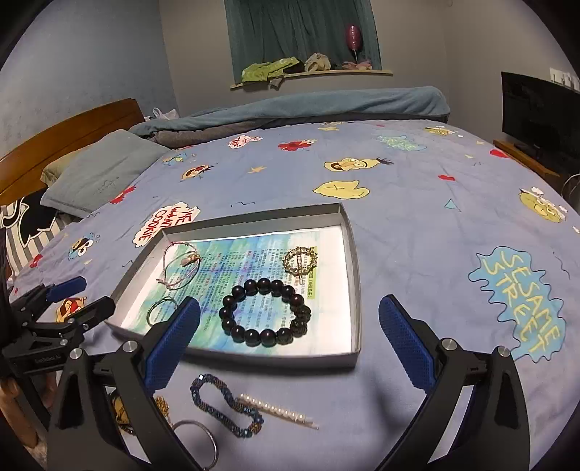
Length of the straight line joining the point at column 454, row 122 and the point at column 462, row 265, in centimetres? Answer: 251.5
Tell me the distance from the viewpoint to the pearl hair clip @ column 277, row 411. In centimetres, please. Answer: 12.5
Estimate how far from the lens the blue cartoon sheet @ column 417, row 203 is. In centimetres, please. Answer: 30.6
